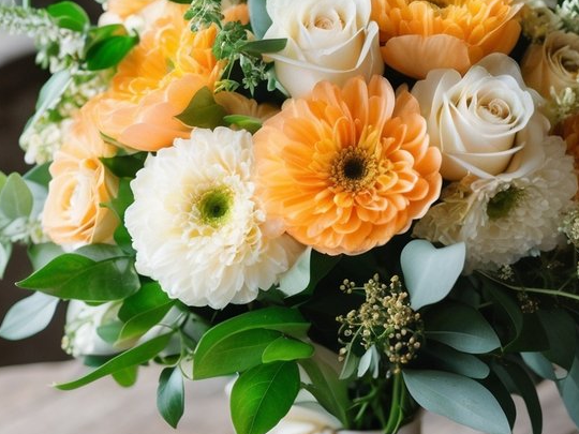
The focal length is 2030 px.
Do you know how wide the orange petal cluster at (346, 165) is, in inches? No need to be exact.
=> 3 inches
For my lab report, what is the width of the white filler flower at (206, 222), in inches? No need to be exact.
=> 3 inches
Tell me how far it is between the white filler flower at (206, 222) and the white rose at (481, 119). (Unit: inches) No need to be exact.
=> 5 inches
